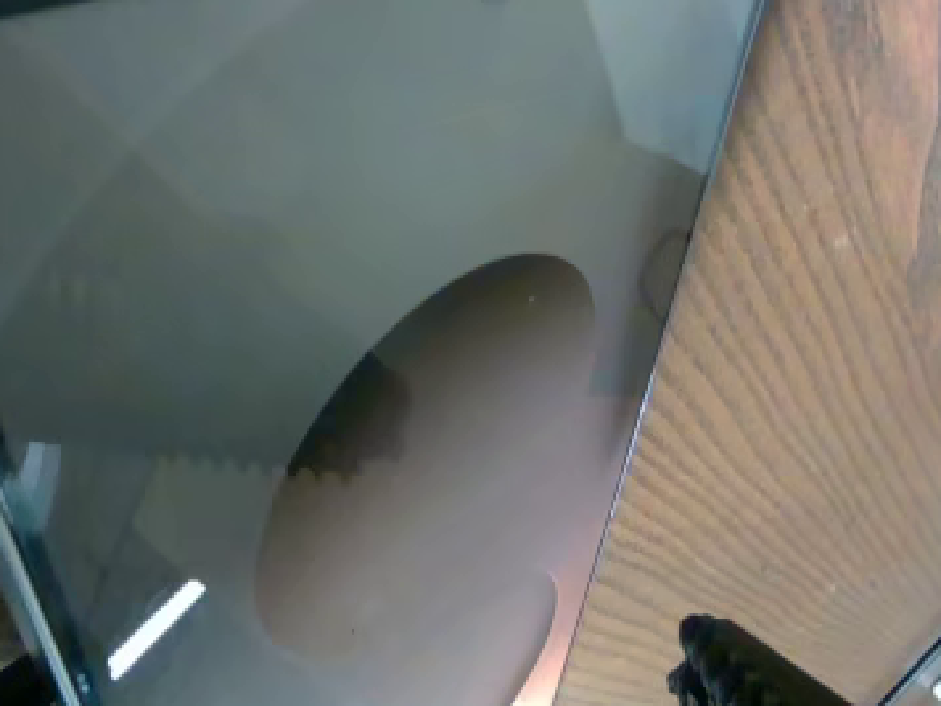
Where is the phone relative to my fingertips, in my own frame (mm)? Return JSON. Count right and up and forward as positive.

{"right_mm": -8, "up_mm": 59, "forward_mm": -13}

